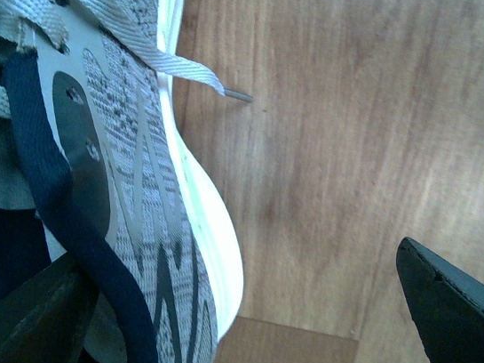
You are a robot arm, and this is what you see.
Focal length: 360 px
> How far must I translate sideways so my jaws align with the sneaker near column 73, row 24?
left: 45 mm
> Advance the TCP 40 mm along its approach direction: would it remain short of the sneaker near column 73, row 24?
no
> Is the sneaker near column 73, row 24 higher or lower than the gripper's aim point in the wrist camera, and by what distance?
up: 57 mm
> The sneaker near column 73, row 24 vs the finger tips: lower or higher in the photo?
higher
